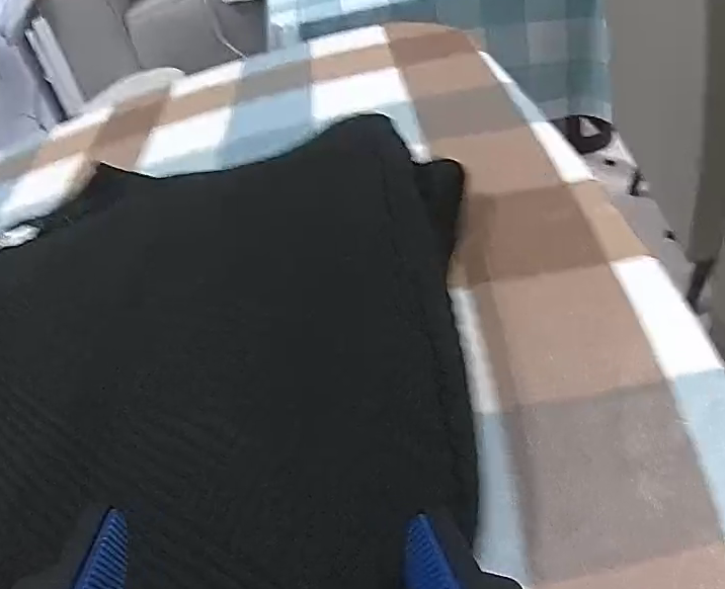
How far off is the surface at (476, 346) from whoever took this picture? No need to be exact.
24 cm.
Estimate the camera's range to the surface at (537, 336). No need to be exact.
23 cm.
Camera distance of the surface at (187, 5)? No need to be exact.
145 cm.
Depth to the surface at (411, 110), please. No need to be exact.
39 cm.
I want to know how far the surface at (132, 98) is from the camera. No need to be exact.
55 cm.
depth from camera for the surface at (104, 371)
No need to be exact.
24 cm.
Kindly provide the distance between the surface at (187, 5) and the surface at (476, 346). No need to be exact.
152 cm.
